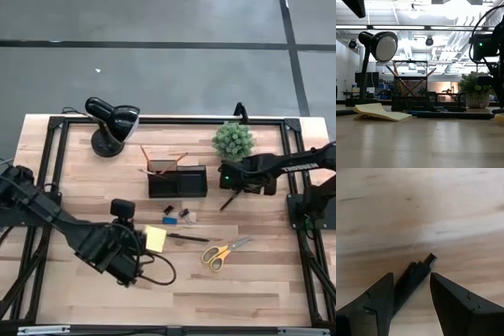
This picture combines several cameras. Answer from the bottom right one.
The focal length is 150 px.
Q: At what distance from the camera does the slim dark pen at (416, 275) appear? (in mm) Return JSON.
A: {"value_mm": 113}
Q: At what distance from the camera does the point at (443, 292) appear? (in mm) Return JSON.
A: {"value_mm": 83}
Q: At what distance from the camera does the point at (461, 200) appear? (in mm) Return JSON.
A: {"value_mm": 112}
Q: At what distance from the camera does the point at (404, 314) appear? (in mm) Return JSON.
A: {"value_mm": 120}
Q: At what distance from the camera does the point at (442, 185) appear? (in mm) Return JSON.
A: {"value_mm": 109}
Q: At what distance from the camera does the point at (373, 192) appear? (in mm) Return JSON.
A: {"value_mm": 105}
